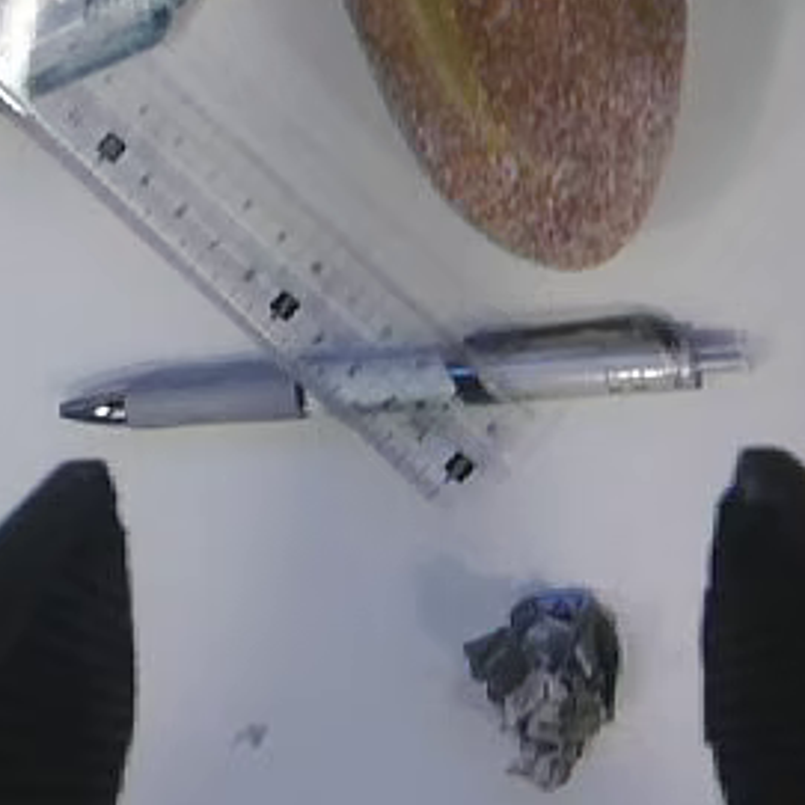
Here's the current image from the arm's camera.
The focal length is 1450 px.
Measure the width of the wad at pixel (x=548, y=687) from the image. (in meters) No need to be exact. about 0.03 meters
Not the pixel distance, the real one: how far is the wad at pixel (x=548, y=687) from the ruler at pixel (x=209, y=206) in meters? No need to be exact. about 0.12 meters
